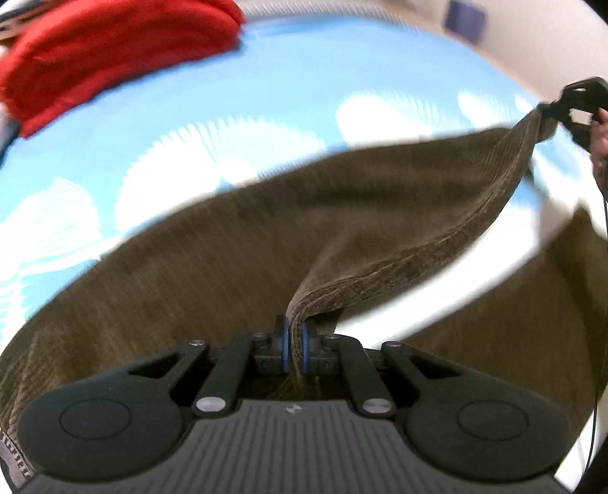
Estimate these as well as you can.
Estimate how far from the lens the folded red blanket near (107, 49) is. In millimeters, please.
365 mm
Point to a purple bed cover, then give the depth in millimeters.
no purple bed cover in view
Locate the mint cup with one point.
no mint cup visible
